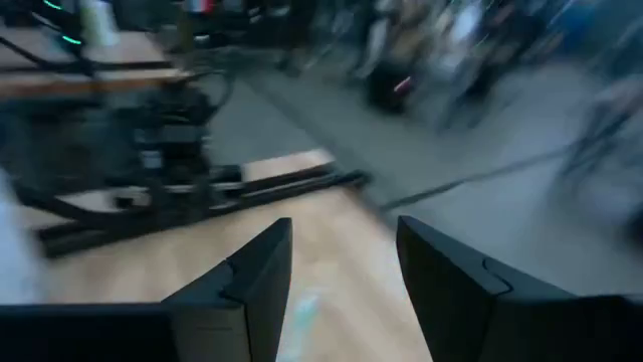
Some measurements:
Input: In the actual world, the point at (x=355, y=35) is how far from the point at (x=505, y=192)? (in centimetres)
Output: About 375 cm
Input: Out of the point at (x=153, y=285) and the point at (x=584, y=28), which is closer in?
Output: The point at (x=153, y=285)
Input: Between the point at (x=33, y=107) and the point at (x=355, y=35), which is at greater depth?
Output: The point at (x=355, y=35)
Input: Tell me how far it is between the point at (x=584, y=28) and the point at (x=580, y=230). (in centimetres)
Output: About 344 cm
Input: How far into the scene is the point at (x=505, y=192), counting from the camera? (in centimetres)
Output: About 250 cm
